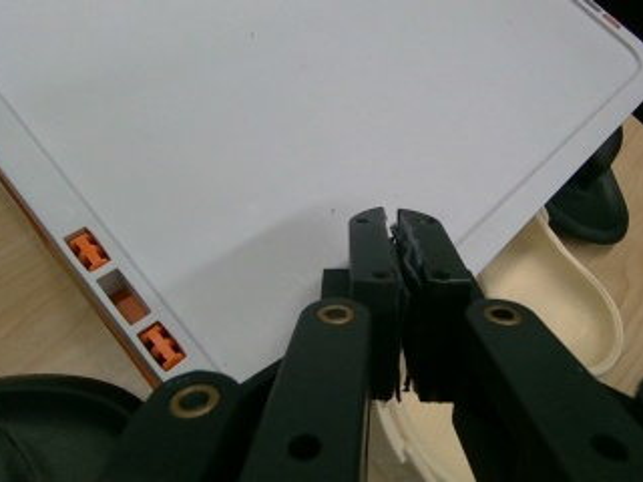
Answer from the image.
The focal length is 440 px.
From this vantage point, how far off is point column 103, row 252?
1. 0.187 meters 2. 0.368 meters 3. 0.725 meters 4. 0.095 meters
4.
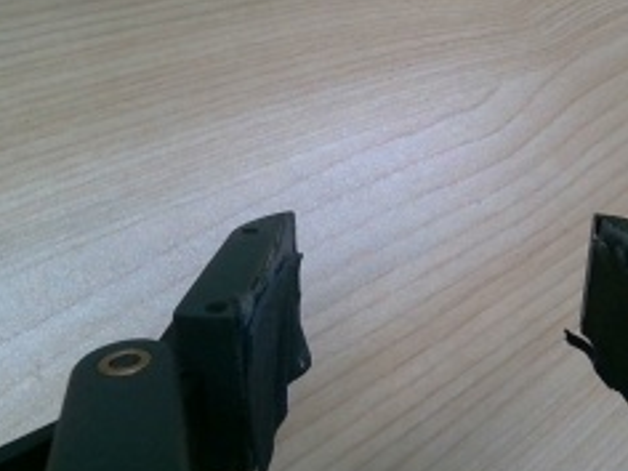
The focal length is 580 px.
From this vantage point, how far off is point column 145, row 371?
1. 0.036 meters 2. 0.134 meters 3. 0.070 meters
3.
